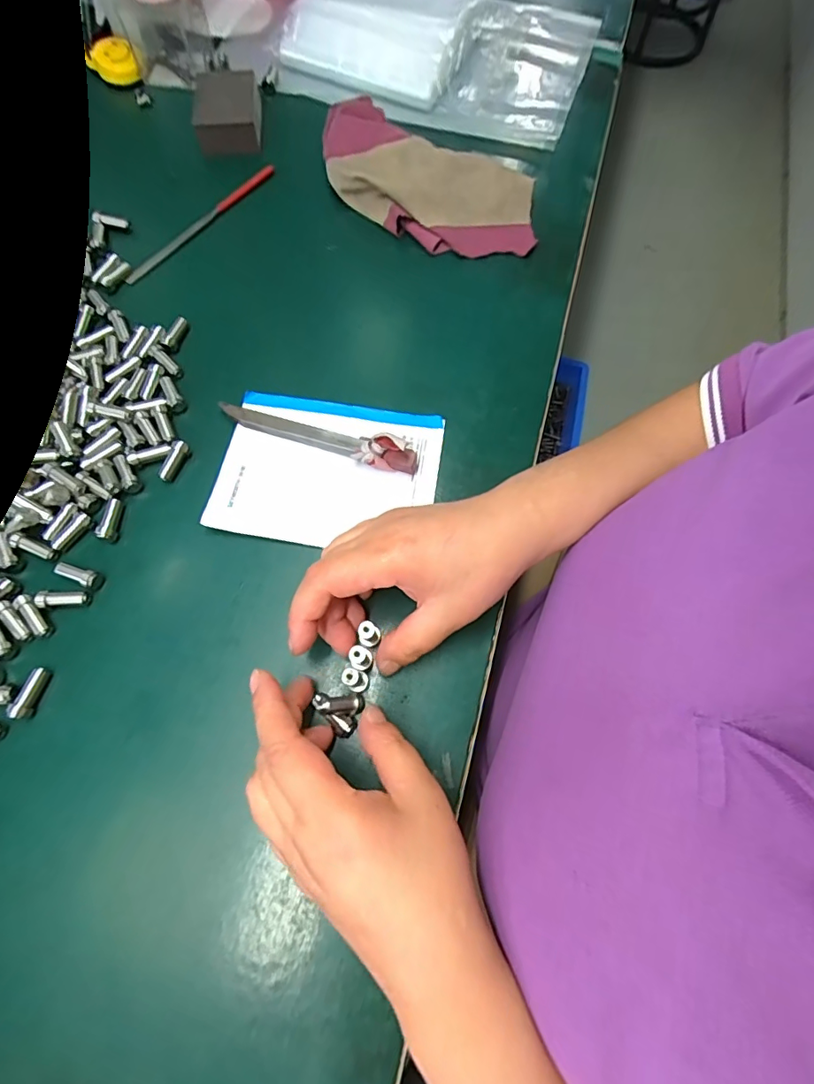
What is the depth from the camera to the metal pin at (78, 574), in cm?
29.4
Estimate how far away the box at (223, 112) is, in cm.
43.1
